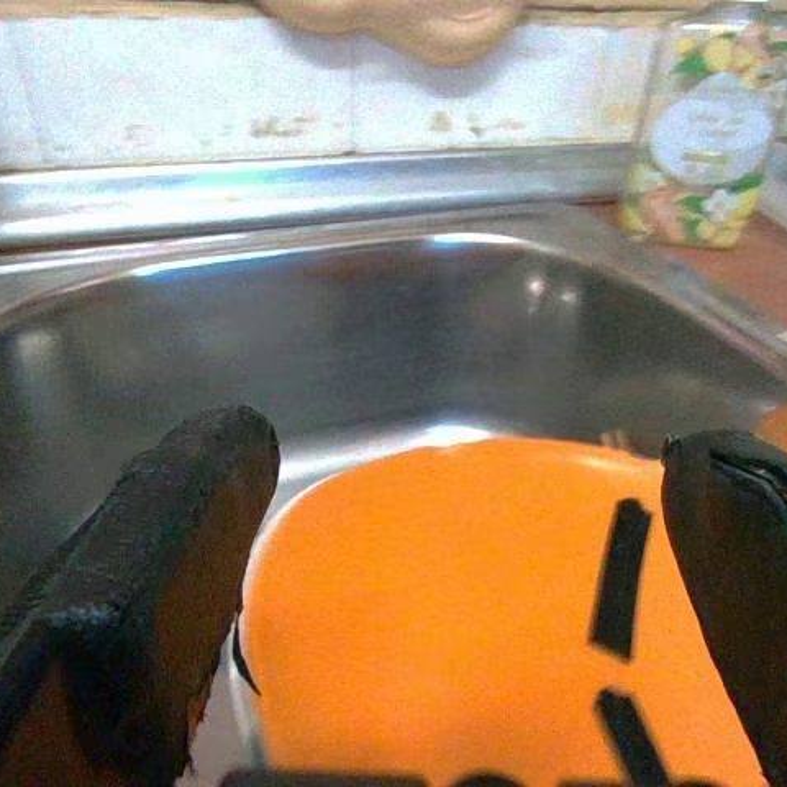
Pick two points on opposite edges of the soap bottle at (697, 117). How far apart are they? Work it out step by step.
Physical span ≈ 7.4 cm
Edges: (644, 102), (773, 140)
Apparent span = √((773 - 644)² + (140 - 102)²) = 134 px
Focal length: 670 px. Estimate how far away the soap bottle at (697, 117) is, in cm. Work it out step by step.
Distance from the camera = focal length · physical span / apparent span = 670 · 7.4 / 134 = 37.0 cm
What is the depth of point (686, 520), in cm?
9.2
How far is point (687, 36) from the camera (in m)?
0.349
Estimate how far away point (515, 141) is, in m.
0.466
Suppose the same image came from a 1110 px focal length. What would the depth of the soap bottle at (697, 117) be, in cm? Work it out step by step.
Distance from the camera = focal length · physical span / apparent span = 1110 · 7.4 / 134 = 61.3 cm
